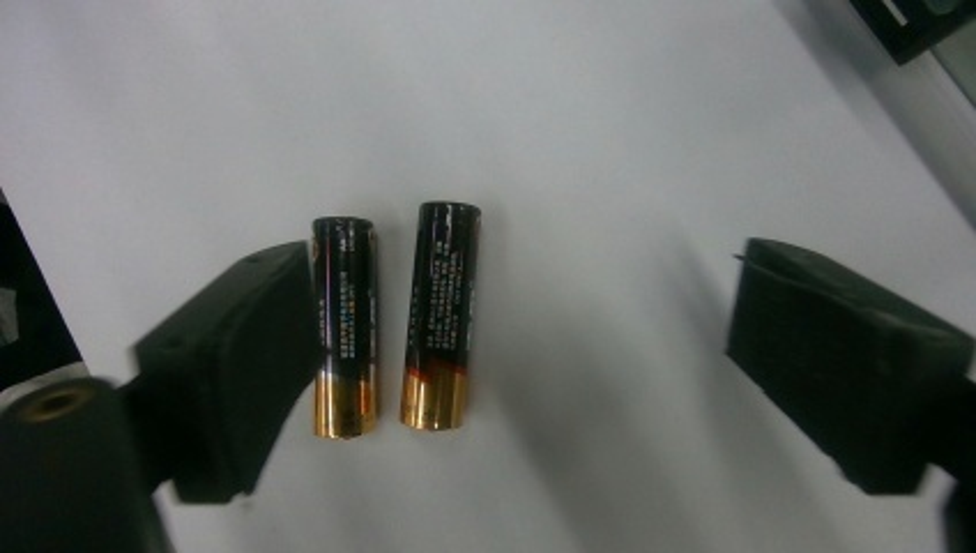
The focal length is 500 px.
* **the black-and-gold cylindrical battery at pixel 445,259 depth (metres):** 0.11
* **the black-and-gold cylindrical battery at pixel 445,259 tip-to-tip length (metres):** 0.05
